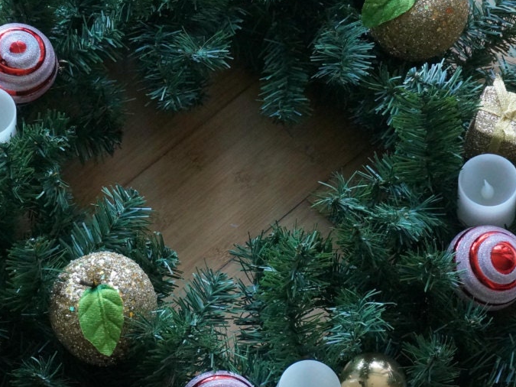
To grasp the gold ball ornament at (x=99, y=305), the gripper must open about 72 mm.
The distance separating the gold ball ornament at (x=99, y=305) and the gold glitter apple ornament at (x=416, y=10) is roughly 315 mm.
